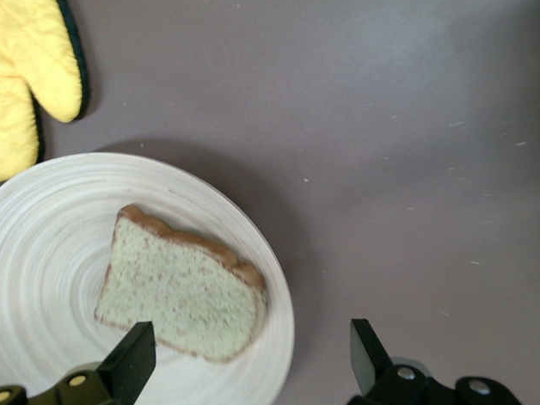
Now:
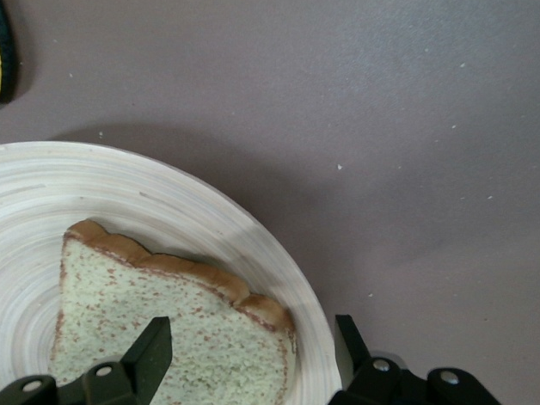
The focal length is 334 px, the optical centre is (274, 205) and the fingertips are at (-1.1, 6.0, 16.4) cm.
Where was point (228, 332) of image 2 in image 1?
[221, 285]
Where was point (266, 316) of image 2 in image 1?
[246, 276]
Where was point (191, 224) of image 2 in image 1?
[200, 212]
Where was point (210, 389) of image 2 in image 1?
[206, 324]
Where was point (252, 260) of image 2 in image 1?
[239, 239]
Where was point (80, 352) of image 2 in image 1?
[120, 294]
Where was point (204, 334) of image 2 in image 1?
[205, 285]
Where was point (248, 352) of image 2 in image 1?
[233, 299]
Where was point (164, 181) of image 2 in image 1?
[185, 183]
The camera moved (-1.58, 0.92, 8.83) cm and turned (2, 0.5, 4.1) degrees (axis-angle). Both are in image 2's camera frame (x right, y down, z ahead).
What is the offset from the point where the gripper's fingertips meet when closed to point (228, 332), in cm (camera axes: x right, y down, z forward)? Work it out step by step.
Same point in image 1: (221, 285)
Lens distortion: small
Without the rotation = (221, 285) rotated by (-2, -0.5, -4.1) degrees = (224, 301)
Shift in y = 301 - 332 = -31 px
Pixels from centre = 301 - 205 = 96 px
Depth = (focal length * move down - pixels from centre * move ahead) / shift = (334 * 0.92 - 96 * 8.83) / (-31) = (307.28 - 847.68) / (-31) = -540.4 / (-31) = 17.4 cm
Right of the camera = (x - centre x) * depth / focal length = (228 - 274) * 17.4 / 334 = -2.4 cm
Down from the camera = (y - centre y) * depth / focal length = (332 - 205) * 17.4 / 334 = 6.6 cm
From the fingertips = (right, down, depth) - fingertips = (-2.4, 6.6, 17.4) - (-1.1, 6.0, 16.4) = (-1.3, 0.6, 1.0) cm
Between the fingers? maybe
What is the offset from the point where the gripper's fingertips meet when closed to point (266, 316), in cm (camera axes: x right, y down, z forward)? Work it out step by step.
Same point in image 1: (246, 276)
Lens distortion: small
Without the rotation = (246, 276) rotated by (-2, -0.5, -4.1) degrees = (248, 290)
Shift in y = 290 - 316 = -26 px
Pixels from centre = 290 - 205 = 85 px
Depth = (focal length * move down - pixels from centre * move ahead) / shift = (334 * 0.92 - 85 * 8.83) / (-26) = (307.28 - 750.55) / (-26) = -443.27 / (-26) = 17.0 cm
Right of the camera = (x - centre x) * depth / focal length = (266 - 274) * 17.0 / 334 = -0.4 cm
Down from the camera = (y - centre y) * depth / focal length = (316 - 205) * 17.0 / 334 = 5.6 cm
From the fingertips = (right, down, depth) - fingertips = (-0.4, 5.6, 17.0) - (-1.1, 6.0, 16.4) = (0.7, -0.4, 0.6) cm
Between the fingers? maybe
